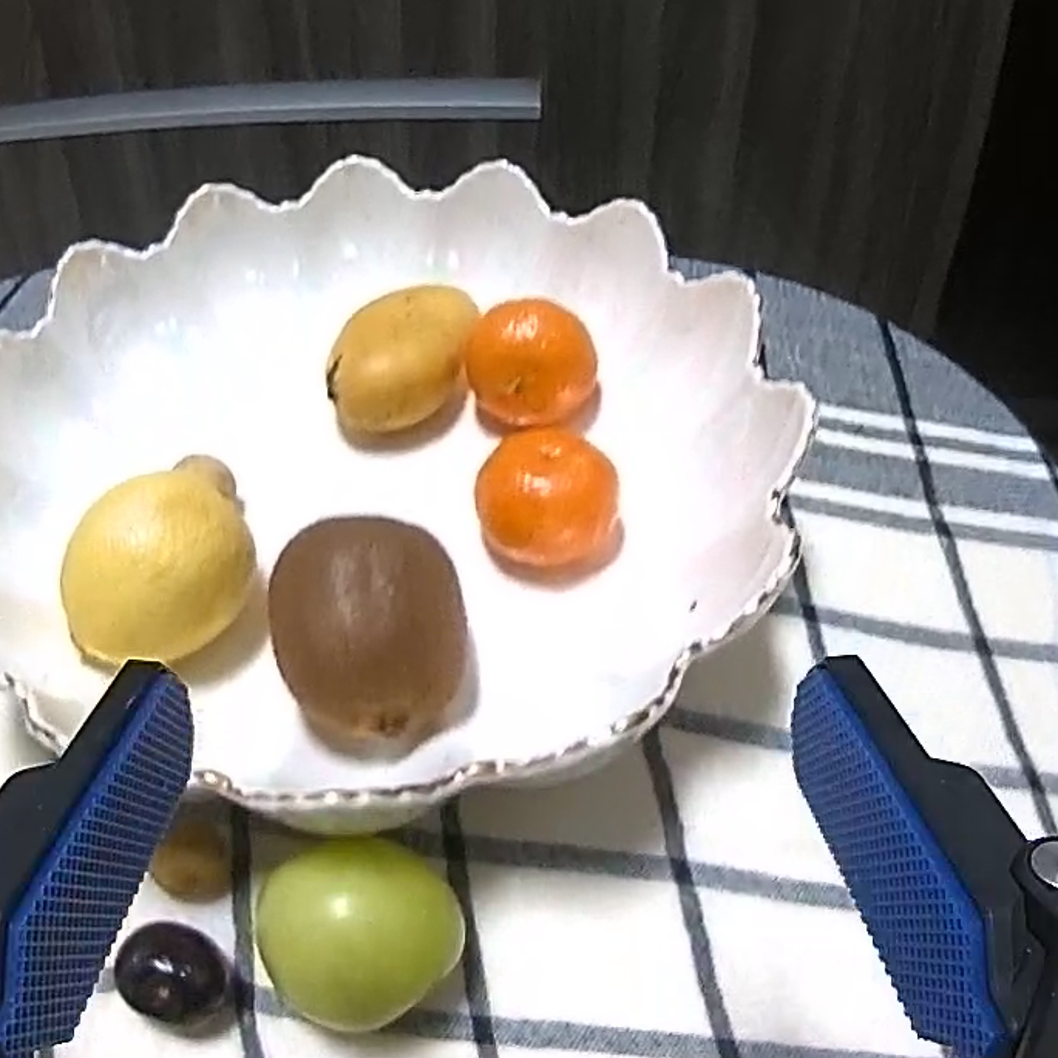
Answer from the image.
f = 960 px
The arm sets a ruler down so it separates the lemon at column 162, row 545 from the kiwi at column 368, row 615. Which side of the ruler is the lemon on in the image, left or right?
left
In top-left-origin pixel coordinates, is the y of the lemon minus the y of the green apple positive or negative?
negative
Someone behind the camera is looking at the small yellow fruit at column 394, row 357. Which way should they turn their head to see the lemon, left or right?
left
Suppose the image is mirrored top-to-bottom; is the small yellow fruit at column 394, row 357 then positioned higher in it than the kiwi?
no
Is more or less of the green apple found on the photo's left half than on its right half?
more
